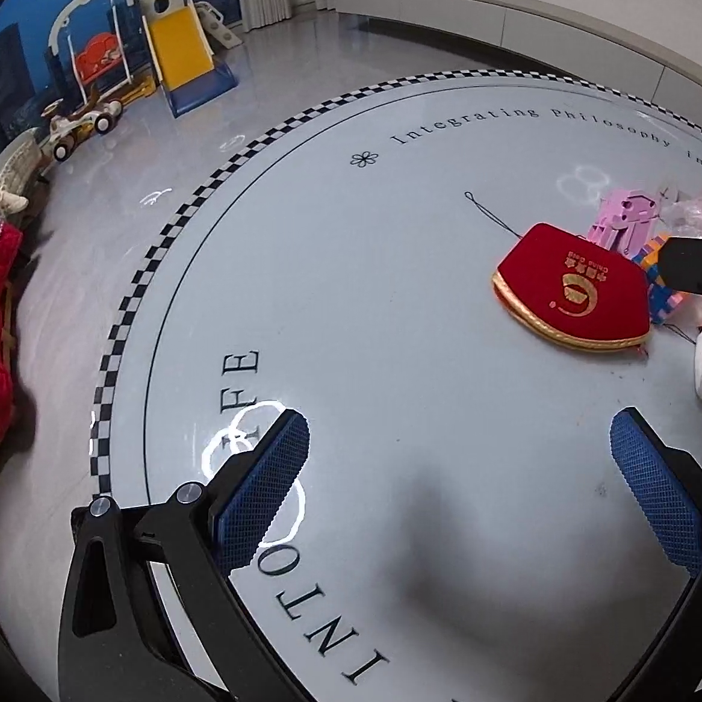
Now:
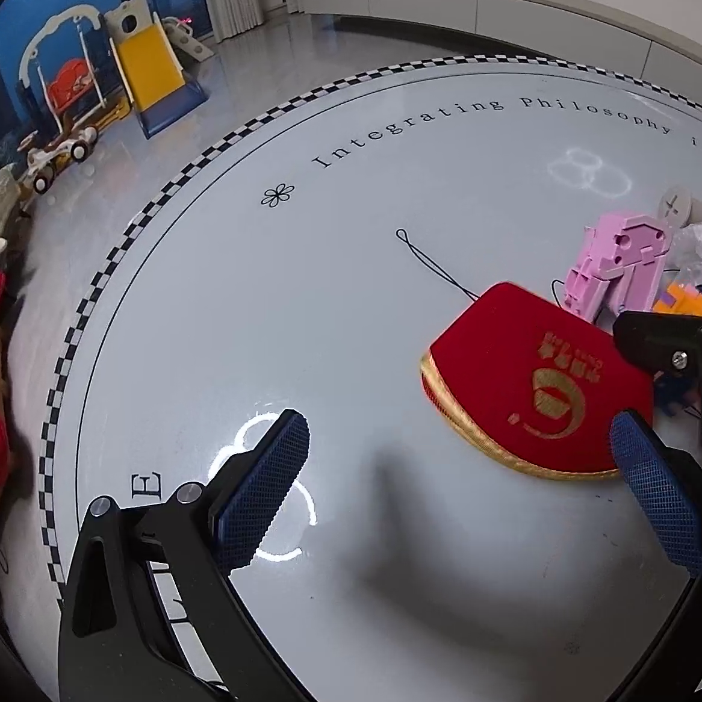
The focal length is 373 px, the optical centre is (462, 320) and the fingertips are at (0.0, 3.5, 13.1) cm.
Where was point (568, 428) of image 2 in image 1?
[587, 309]
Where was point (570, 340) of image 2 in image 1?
[585, 256]
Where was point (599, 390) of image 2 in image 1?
[606, 286]
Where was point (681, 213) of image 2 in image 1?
[671, 198]
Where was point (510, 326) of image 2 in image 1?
[546, 249]
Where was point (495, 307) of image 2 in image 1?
[536, 238]
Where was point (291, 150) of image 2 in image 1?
[365, 130]
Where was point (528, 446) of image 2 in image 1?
[563, 320]
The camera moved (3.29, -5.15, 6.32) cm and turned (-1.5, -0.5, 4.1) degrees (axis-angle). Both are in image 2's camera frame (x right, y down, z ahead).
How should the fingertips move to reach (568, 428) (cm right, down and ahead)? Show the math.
Same point in image 1: (587, 309)
Lens distortion: small
With the camera's turn undone = (587, 309) rotated by (1.5, 0.5, -4.1) degrees = (589, 290)
Parallax in y = 290 - 428 = -138 px
Pixels from centre = 290 - 320 = -30 px
Depth = (focal length * move down - pixels from centre * move ahead) / parallax = (373 * (-5.15) - (-30) * 6.32) / (-138) = (-1920.95 - (-189.6)) / (-138) = -1731.35 / (-138) = 12.5 cm
Right of the camera ~ 3.8 cm
Down from the camera ~ 3.9 cm
From the fingertips = (right, down, depth) - fingertips = (3.8, 3.9, 12.5) - (0.0, 3.5, 13.1) = (3.8, 0.4, -0.6) cm
Is that point where the fingertips would close? maybe
